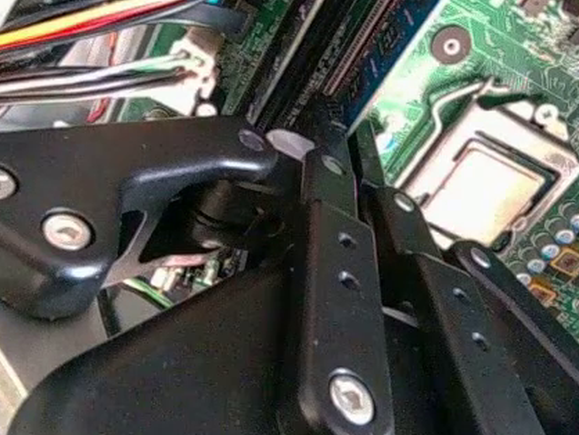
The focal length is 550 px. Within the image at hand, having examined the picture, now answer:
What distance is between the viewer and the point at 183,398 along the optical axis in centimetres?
6.5

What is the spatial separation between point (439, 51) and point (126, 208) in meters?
0.114

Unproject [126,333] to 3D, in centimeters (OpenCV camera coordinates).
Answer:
(-2.0, 1.4, 7.0)

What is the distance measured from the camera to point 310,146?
0.136m

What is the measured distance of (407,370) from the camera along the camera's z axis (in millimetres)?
86

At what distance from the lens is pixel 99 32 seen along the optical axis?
0.116 meters

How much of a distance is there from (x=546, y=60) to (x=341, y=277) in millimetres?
119

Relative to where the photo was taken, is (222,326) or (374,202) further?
(374,202)

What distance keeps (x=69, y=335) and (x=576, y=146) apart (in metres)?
0.168

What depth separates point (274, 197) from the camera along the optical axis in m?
0.115

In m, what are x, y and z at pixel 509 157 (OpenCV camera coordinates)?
(0.072, -0.020, 0.178)

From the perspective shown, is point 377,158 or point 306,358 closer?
point 306,358

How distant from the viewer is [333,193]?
4.66 inches

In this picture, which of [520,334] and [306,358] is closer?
[306,358]

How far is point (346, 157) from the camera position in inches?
5.45

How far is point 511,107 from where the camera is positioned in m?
0.170

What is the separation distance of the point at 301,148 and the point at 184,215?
0.035 m

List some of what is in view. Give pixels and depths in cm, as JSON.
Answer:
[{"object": "ram", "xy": [409, 32], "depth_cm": 15.1}]
